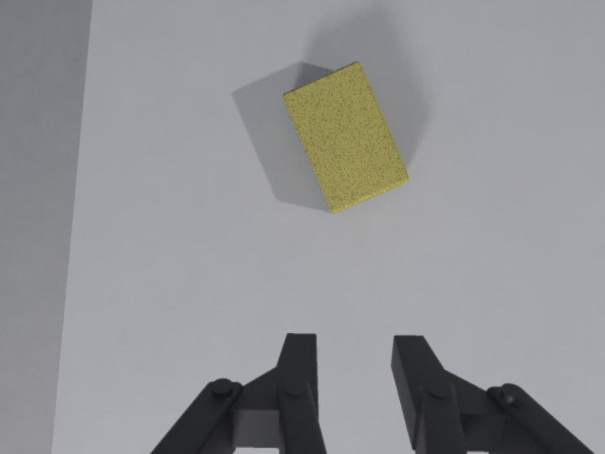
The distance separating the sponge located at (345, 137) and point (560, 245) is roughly 6.8 in.
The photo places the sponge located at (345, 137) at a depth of 12.2 in.
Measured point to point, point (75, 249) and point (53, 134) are 42.9 in apart.
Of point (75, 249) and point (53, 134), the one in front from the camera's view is point (75, 249).
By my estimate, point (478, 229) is 13.3 in from the camera.
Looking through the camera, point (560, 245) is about 13.2 in away.
